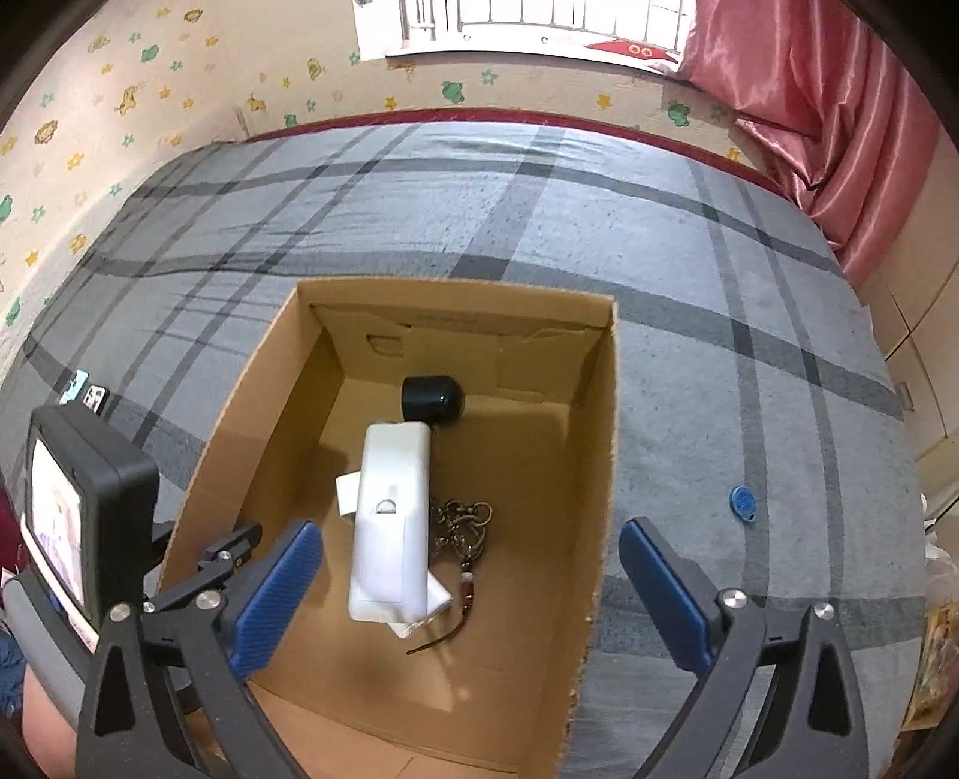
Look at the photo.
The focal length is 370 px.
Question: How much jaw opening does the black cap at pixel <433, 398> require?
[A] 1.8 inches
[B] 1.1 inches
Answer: A

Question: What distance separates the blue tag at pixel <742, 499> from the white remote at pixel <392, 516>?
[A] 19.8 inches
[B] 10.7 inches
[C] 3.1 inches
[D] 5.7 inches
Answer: B

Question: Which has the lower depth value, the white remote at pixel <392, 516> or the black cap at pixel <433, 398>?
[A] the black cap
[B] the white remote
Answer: B

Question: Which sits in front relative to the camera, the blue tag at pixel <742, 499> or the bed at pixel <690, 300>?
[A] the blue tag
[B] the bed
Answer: A

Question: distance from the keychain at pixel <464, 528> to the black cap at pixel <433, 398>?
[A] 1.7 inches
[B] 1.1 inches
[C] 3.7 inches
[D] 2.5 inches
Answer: C

